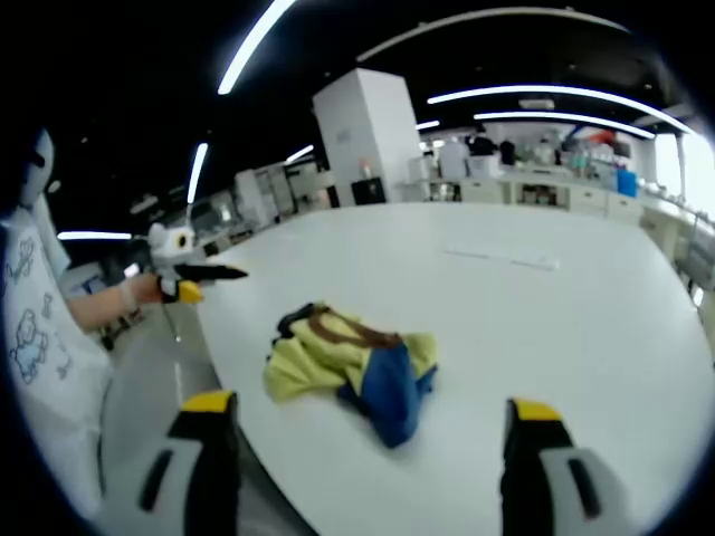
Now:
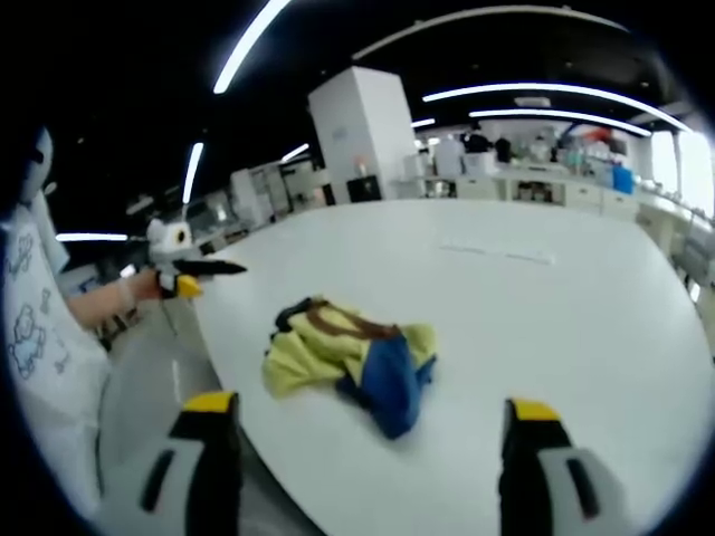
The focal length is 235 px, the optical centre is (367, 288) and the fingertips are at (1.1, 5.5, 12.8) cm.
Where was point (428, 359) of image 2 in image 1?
[429, 369]
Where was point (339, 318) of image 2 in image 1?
[340, 326]
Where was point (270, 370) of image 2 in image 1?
[272, 376]
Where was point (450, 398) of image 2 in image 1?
[451, 405]
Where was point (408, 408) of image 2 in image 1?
[407, 418]
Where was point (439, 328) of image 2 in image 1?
[440, 337]
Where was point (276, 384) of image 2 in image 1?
[277, 390]
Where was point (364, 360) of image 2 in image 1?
[365, 369]
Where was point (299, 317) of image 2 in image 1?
[301, 324]
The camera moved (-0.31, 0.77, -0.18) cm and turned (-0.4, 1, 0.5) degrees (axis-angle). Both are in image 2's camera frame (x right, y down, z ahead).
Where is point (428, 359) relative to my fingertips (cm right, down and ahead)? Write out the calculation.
Same point in image 1: (429, 369)
Lens distortion: small
With the camera's turn undone = (429, 369) rotated by (0.4, -1, -0.5) degrees = (425, 366)
Shift in y = 366 - 359 = 7 px, too small to triangulate
Depth ≈ 25.8 cm
Right of the camera ≈ 7.1 cm
Down from the camera ≈ 8.2 cm
From the fingertips = (right, down, depth) - fingertips = (7.1, 8.2, 25.8) - (1.1, 5.5, 12.8) = (6.0, 2.7, 13.0) cm
Would the fingertips close on that exact spot? no
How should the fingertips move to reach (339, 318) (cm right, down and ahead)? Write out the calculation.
Same point in image 1: (340, 326)
Lens distortion: small
With the camera's turn undone = (340, 326) rotated by (0.4, -1, -0.5) degrees = (336, 325)
Shift in y = 325 - 318 = 7 px, too small to triangulate
Depth ≈ 33.5 cm
Right of the camera = (x - centre x) * depth / focal length = (339 - 367) * 33.5 / 235 = -4.0 cm
Down from the camera = (y - centre y) * depth / focal length = (318 - 288) * 33.5 / 235 = 4.3 cm
From the fingertips = (right, down, depth) - fingertips = (-4.0, 4.3, 33.5) - (1.1, 5.5, 12.8) = (-5.1, -1.2, 20.7) cm
Would the fingertips close on that exact spot? no
